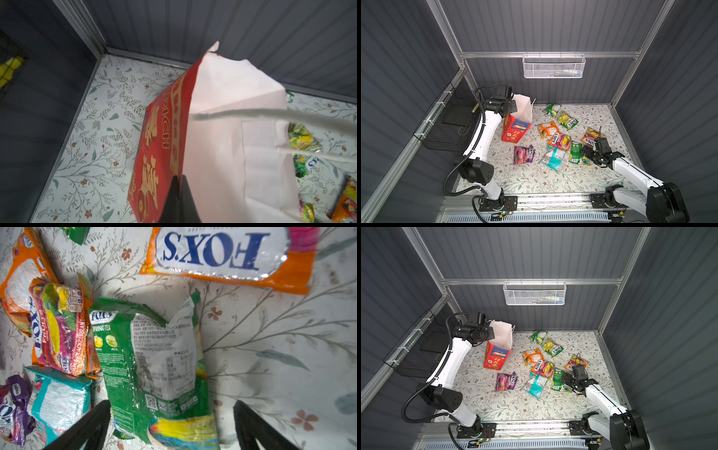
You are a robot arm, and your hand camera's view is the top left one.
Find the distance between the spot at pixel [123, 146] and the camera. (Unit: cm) 38
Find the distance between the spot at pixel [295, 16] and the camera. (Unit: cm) 29
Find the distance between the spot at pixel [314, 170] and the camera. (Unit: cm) 40
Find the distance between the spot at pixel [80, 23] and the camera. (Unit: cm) 37
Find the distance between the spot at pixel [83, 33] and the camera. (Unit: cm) 39
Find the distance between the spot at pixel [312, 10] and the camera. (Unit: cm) 27
